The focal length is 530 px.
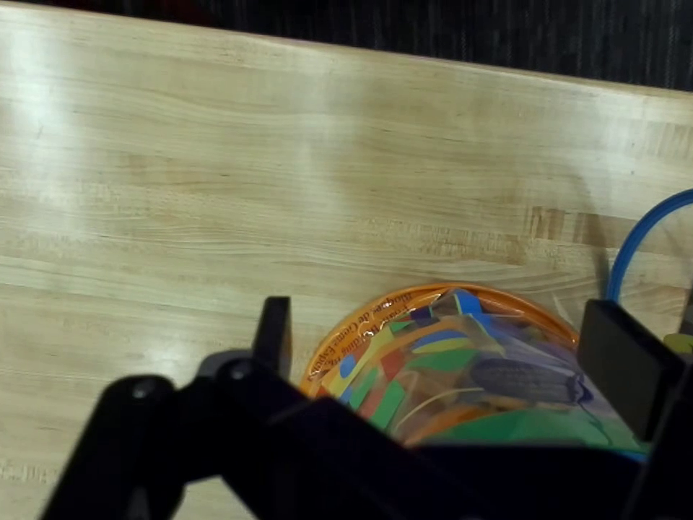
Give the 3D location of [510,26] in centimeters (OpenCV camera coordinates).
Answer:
(40.4, -57.8, 131.5)

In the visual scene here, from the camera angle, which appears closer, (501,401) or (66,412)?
(501,401)

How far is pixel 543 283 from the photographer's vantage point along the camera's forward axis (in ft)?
1.490

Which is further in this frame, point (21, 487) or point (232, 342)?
point (21, 487)

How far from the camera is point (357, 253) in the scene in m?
0.450

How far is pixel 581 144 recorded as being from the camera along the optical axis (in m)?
0.423

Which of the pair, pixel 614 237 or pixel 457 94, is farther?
pixel 614 237

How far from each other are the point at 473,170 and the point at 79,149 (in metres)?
0.321

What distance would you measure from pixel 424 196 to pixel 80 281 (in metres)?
0.307

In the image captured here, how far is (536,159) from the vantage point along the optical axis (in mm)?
427

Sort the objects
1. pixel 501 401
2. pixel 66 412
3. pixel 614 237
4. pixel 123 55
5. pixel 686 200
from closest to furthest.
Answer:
pixel 501 401, pixel 686 200, pixel 123 55, pixel 614 237, pixel 66 412

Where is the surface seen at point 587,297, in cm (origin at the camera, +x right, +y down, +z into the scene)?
(20.6, 3.2, 45.7)

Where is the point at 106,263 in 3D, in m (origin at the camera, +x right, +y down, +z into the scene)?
(-0.209, 0.003, 0.458)

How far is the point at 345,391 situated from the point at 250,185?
19.8 cm

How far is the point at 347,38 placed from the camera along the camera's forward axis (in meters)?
1.325

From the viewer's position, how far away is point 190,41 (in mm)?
407

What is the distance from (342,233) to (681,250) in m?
0.284

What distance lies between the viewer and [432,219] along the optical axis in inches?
17.37

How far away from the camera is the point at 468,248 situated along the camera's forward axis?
44.7 centimetres

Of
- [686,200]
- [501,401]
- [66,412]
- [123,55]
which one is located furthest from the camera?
[66,412]

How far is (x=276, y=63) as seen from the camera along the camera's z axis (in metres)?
0.410

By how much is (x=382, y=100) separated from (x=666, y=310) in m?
0.303

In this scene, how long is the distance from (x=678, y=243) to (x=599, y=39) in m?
1.087
